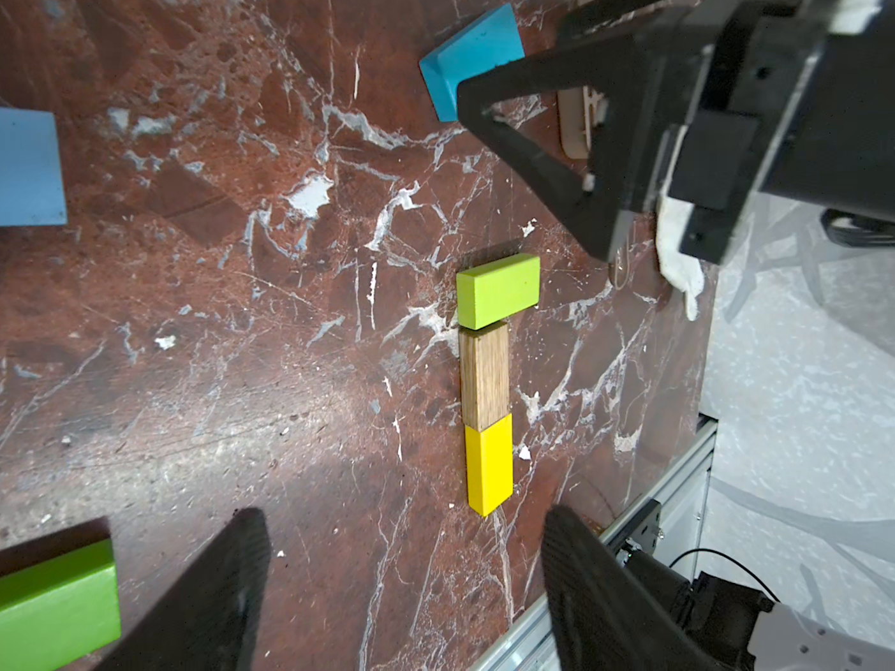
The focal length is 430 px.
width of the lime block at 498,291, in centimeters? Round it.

Looks like 3 centimeters.

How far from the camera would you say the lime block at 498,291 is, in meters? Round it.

I'd say 0.25 meters.

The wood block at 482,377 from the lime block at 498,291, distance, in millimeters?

Roughly 49 millimeters.

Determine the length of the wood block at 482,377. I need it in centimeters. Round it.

It measures roughly 6 centimeters.

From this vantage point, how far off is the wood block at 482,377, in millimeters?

256 millimeters or so.

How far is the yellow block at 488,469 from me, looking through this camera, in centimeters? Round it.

Around 27 centimeters.

